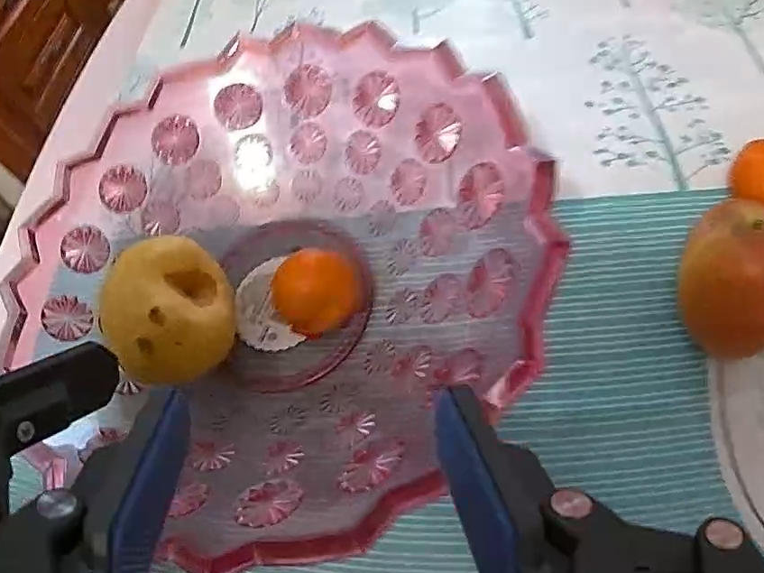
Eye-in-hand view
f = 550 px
(1) Width across the yellow pear seen at (170, 309), please. [millimetres] Number only.
Solution: 65
(2) Which object, the apple seen at (745, 281) or the yellow pear seen at (170, 309), has more distance to the camera?
Solution: yellow pear
(3) Measure the teal striped placemat seen at (626, 263) to the yellow pear seen at (170, 309), straight line. [millimetres] Number only.
Solution: 214
(4) What's the camera's distance to the small orange seen at (317, 291), in millimetres? Number only.
Solution: 252
